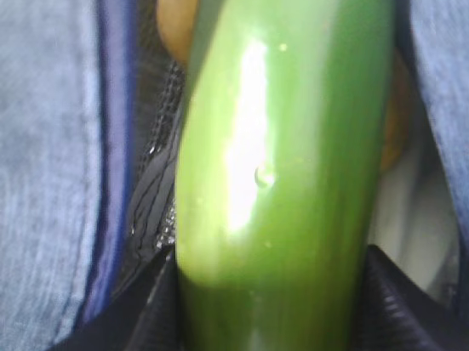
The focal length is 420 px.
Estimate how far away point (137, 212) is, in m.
0.35
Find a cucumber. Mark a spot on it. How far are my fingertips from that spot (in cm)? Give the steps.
Where the fingertips would meet: at (270, 268), depth ~ 12.1 cm
Cucumber: at (288, 83), depth ~ 8.1 cm
Ahead = object depth - fingertip depth = 8.1 - 12.1 = -4.0 cm
Right of the fingertips ~ 0.4 cm
Down from the fingertips ~ -4.4 cm
Distance = sqrt(ahead**2 + right**2 + down**2) = sqrt((-4.0)**2 + 0.4**2 + (-4.4)**2) = 6.0 cm
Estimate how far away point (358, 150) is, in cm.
8.8
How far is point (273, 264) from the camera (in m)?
0.09
